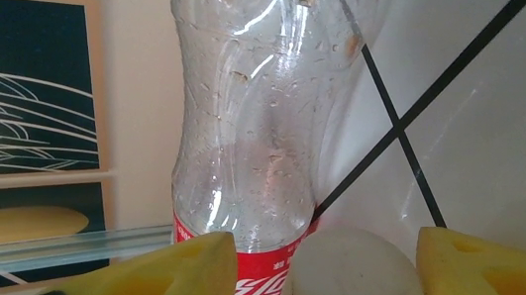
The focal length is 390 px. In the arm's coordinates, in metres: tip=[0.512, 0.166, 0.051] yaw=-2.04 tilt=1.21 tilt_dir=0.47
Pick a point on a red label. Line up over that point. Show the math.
Red label: pixel (263, 270)
Spot straight below the gripper: (325, 248)
Gap right in the image: about -0.069 m
Gap up in the image: about -0.023 m
Image right, in the arm's axes = (cos(yaw), sin(yaw)) = (cos(-2.04), sin(-2.04)) = (-0.452, -0.892)
Image up, in the arm's axes = (-sin(yaw), cos(yaw)) = (0.892, -0.452)
Move = gap right * image right + gap up * image up = -0.069 * (-0.452, -0.892) + (-0.023) * (0.892, -0.452) = (0.011, 0.072) m
New position = tip + move = (0.512, 0.166) + (0.011, 0.072) = (0.523, 0.238) m
Distance to move = sqrt(0.011^2 + 0.072^2) = 0.073 m
Lined up before the move (within 0.02 m)? 0.073 >= 0.02, so no
